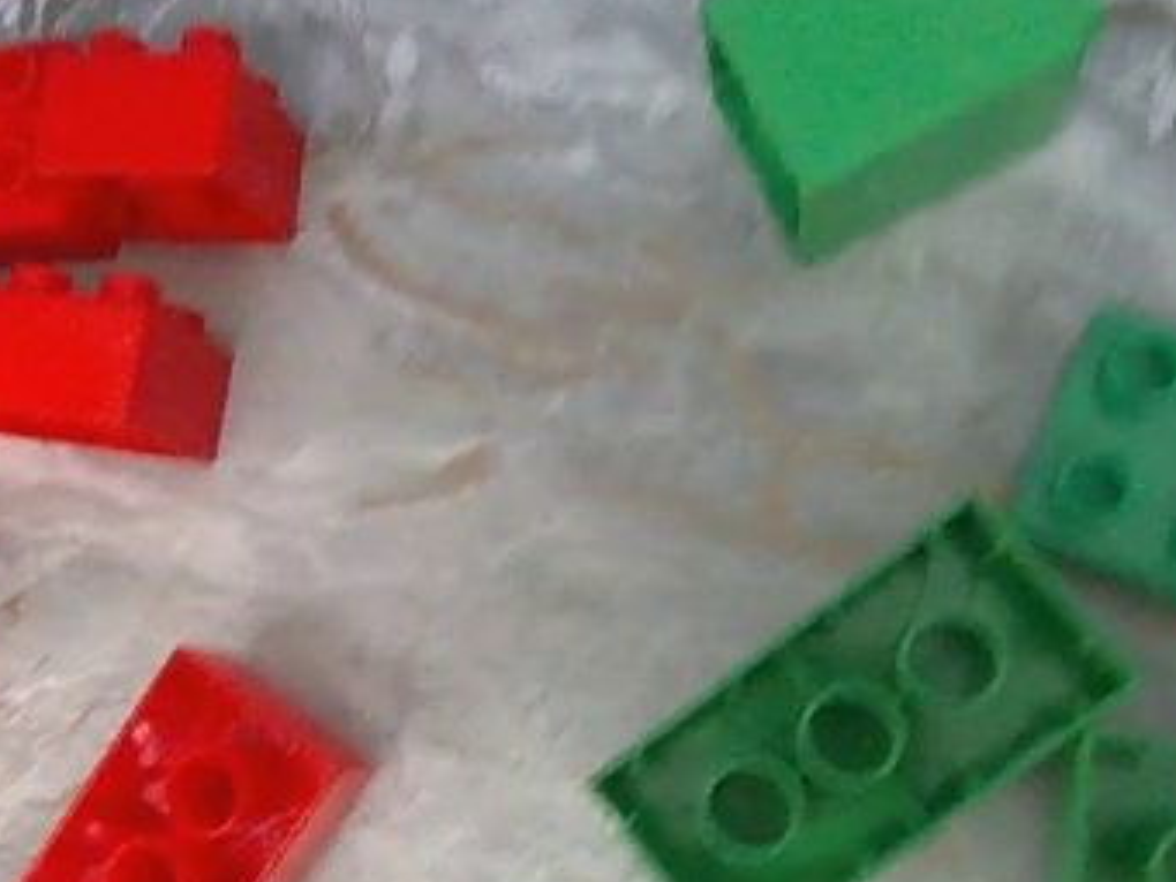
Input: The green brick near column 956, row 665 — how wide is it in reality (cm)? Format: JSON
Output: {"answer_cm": 3.0}
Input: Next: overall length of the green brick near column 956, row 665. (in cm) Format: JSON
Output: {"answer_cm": 6.3}
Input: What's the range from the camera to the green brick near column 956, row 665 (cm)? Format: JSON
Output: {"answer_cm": 17.5}
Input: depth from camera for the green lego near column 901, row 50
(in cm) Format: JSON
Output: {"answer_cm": 17.1}
